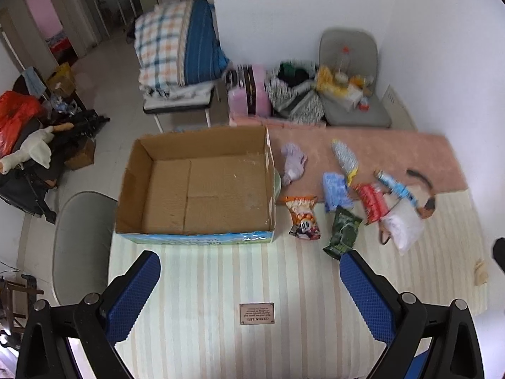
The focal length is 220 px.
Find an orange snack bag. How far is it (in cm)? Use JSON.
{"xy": [303, 218], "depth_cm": 47.7}
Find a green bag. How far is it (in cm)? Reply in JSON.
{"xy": [344, 232], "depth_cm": 44.9}
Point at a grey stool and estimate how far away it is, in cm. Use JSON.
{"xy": [81, 241], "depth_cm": 43.6}
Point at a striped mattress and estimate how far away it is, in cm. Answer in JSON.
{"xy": [248, 284], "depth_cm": 44.9}
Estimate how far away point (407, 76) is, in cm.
80.6
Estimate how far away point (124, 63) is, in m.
2.28
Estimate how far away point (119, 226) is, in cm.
41.1
